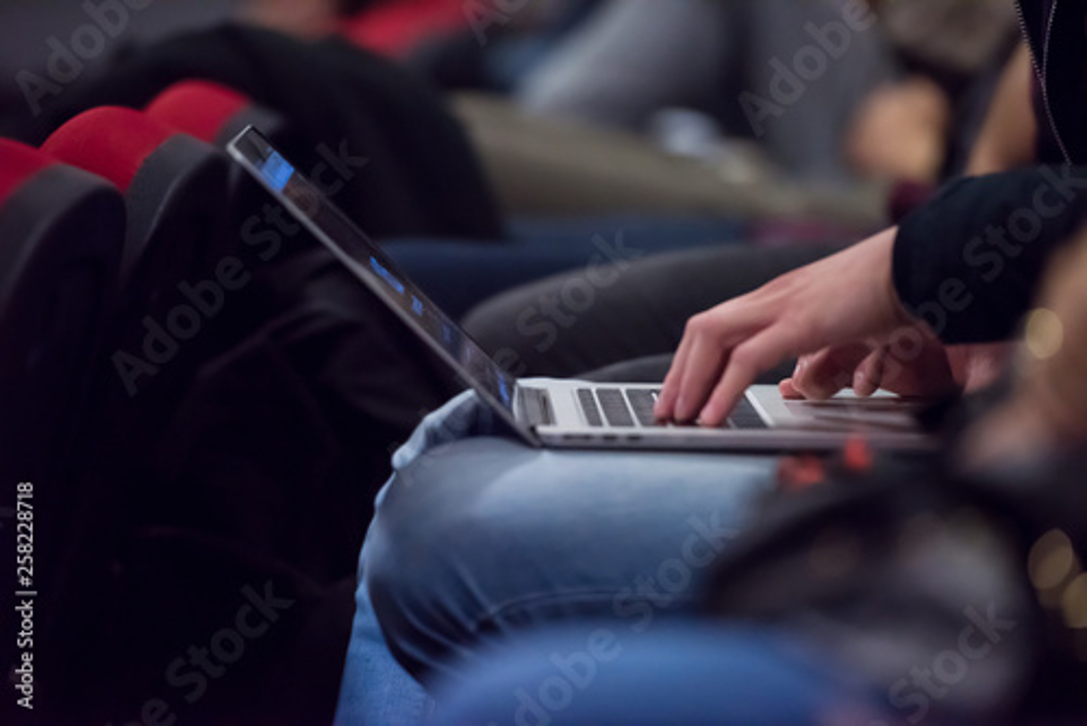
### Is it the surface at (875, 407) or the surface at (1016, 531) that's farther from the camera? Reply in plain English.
The surface at (875, 407) lies farther out.

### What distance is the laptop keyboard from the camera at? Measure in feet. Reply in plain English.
It's 4.0 feet away.

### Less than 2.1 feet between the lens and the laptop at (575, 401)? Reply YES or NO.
NO

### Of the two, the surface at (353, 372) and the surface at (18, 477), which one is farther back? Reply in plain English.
The surface at (353, 372) is the farther one.

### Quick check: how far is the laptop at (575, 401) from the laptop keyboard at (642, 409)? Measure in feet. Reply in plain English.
My estimate is 0.2 feet.

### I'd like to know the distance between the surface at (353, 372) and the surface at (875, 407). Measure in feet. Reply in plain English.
It comes to 1.7 feet.

